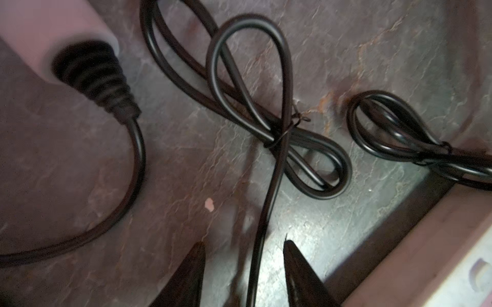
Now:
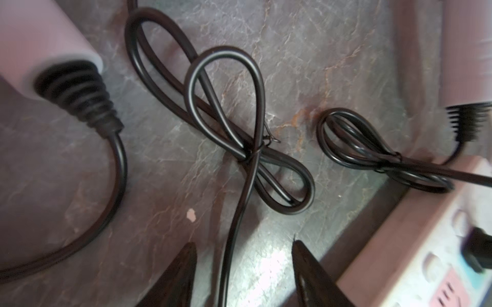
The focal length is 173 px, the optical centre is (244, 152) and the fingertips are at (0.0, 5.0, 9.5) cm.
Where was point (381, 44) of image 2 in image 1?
[428, 13]
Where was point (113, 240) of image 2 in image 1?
[133, 226]
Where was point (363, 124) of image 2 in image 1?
[403, 109]
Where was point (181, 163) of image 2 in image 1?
[199, 151]
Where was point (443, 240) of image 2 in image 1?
out of view
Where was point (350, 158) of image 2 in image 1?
[385, 147]
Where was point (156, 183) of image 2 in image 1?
[174, 171]
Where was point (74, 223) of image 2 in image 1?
[97, 208]
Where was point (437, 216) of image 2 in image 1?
[491, 218]
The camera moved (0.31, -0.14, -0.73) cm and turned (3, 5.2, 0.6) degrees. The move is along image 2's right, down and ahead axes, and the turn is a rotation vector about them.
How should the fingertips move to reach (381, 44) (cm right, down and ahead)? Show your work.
Same point in image 1: (428, 13)
Lens distortion: small
With the camera's turn undone = (428, 13) rotated by (-3, -5.2, -0.6) degrees = (390, 36)
Parallax in x = 390 − 381 = 9 px, too small to triangulate
Depth ≈ 15.8 cm
Right of the camera ≈ 12.6 cm
Down from the camera ≈ -9.3 cm
From the fingertips = (right, down, depth) − fingertips = (12.6, -9.3, 15.8) − (0.0, 5.0, 9.5) = (12.6, -14.3, 6.3) cm
Would closing now pinch that exact spot? no
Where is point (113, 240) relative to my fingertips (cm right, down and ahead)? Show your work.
Same point in image 1: (133, 226)
Lens distortion: small
With the camera's turn undone = (133, 226) rotated by (-3, -5.2, -0.6) degrees = (107, 244)
Parallax in x = 107 − 113 = -6 px, too small to triangulate
Depth ≈ 9.3 cm
Right of the camera ≈ -7.1 cm
Down from the camera ≈ 4.5 cm
From the fingertips = (right, down, depth) − fingertips = (-7.1, 4.5, 9.3) − (0.0, 5.0, 9.5) = (-7.1, -0.5, -0.2) cm
Would closing now pinch that exact spot? no
